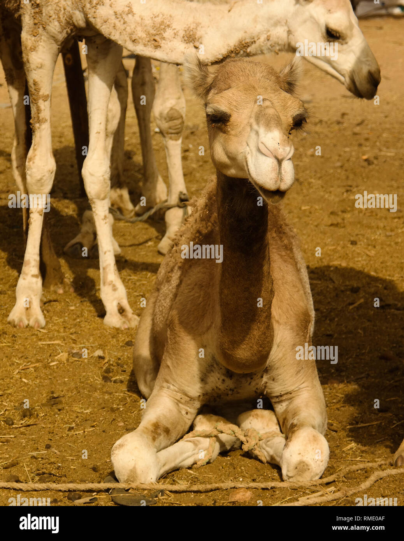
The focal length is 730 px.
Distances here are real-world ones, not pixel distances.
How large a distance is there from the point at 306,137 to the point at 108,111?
5401mm

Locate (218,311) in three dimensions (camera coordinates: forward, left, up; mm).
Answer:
(3863, -89, -214)

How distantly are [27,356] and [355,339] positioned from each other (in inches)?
98.8

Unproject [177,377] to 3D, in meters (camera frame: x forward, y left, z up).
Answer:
(4.15, 0.14, -0.61)

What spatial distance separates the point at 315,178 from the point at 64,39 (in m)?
4.80

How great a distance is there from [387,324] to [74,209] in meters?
4.28

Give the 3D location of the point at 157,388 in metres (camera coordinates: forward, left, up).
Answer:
(4.26, 0.26, -0.68)

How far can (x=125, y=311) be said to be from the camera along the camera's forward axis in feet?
20.0

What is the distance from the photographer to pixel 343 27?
5.53 meters

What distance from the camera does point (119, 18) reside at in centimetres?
545

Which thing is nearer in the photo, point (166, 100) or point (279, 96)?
point (279, 96)

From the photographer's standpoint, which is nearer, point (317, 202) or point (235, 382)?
point (235, 382)

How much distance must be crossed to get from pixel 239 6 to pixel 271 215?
1894 millimetres

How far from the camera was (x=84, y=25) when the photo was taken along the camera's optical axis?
18.4 ft

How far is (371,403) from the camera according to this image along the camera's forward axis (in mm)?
4766

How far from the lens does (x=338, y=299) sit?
21.1 feet

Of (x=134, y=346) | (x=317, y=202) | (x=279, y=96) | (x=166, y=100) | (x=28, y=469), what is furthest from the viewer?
(x=317, y=202)

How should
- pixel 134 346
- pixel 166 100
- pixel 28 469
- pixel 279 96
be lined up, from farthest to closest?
pixel 166 100 > pixel 134 346 > pixel 28 469 > pixel 279 96

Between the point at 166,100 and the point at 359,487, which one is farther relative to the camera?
the point at 166,100

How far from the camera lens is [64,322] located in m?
6.12

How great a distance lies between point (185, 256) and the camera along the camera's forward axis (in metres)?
4.55

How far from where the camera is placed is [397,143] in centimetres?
1087

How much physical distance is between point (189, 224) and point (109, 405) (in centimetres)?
129
